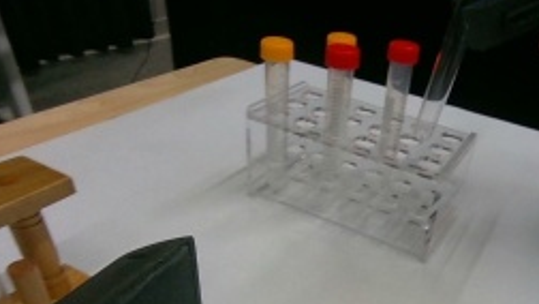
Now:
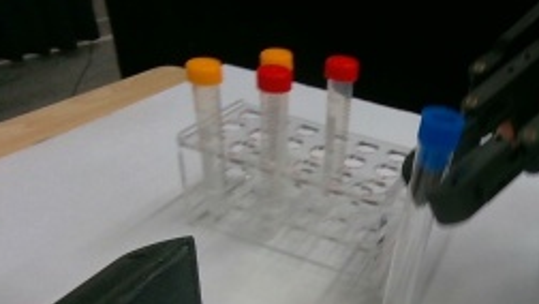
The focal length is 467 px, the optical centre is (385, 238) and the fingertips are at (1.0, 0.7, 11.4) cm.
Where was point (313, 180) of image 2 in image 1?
[370, 157]
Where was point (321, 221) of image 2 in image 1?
[376, 195]
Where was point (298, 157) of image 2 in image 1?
[357, 134]
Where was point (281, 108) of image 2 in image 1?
[342, 90]
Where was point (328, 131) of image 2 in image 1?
[385, 112]
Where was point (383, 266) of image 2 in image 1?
[434, 239]
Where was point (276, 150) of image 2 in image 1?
[338, 127]
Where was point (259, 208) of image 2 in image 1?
[318, 181]
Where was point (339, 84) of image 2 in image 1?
[399, 67]
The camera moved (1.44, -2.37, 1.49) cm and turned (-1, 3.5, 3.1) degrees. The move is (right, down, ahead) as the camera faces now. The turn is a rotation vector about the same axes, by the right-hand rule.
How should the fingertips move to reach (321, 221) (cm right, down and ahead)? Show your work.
Match in image 1: (376, 195)
Lens distortion: small
With the camera's turn undone = (376, 195) rotated by (1, -3.5, -3.1) degrees = (345, 188)
Disparity in y = 188 - 221 = -33 px
Pixels from centre = 188 - 238 = -50 px
Depth = (focal length * move down - pixels from centre * move ahead) / disparity = (467 * (-2.37) - (-50) * 1.49) / (-33) = (-1106.79 - (-74.5)) / (-33) = -1032.29 / (-33) = 31.3 cm
Right of the camera = (x - centre x) * depth / focal length = (321 - 385) * 31.3 / 467 = -4.3 cm
Down from the camera = (y - centre y) * depth / focal length = (221 - 238) * 31.3 / 467 = -1.1 cm
Offset = (right, down, depth) - fingertips = (-4.3, -1.1, 31.3) - (1.0, 0.7, 11.4) = (-5.3, -1.8, 19.9) cm
Would the fingertips close on that exact spot? no
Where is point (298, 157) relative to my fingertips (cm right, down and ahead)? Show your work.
Match in image 1: (357, 134)
Lens distortion: small
With the camera's turn undone = (357, 134) rotated by (1, -3.5, -3.1) degrees = (322, 127)
Disparity in y = 127 - 157 = -30 px
Pixels from centre = 127 - 238 = -111 px
Depth = (focal length * move down - pixels from centre * move ahead) / disparity = (467 * (-2.37) - (-111) * 1.49) / (-30) = (-1106.79 - (-165.39)) / (-30) = -941.4 / (-30) = 31.4 cm
Right of the camera = (x - centre x) * depth / focal length = (298 - 385) * 31.4 / 467 = -5.8 cm
Down from the camera = (y - centre y) * depth / focal length = (157 - 238) * 31.4 / 467 = -5.4 cm
Offset = (right, down, depth) - fingertips = (-5.8, -5.4, 31.4) - (1.0, 0.7, 11.4) = (-6.8, -6.1, 20.0) cm
Would the fingertips close on that exact spot? no
